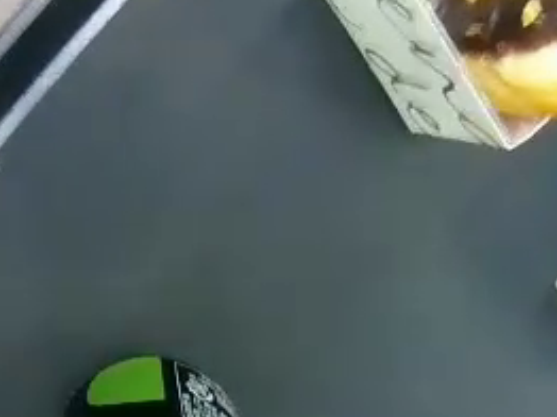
more remote of the spot at (x=47, y=345) and the spot at (x=534, y=398): The spot at (x=534, y=398)
estimated 3D distance, the spot at (x=173, y=113) to the spot at (x=47, y=345): 7 centimetres
viewer distance to the spot at (x=492, y=160): 23 centimetres
the spot at (x=492, y=160) / the spot at (x=220, y=275) distance: 9 centimetres
the spot at (x=268, y=49) camera range: 21 centimetres
Distance (the spot at (x=268, y=49), the spot at (x=534, y=398)): 14 centimetres
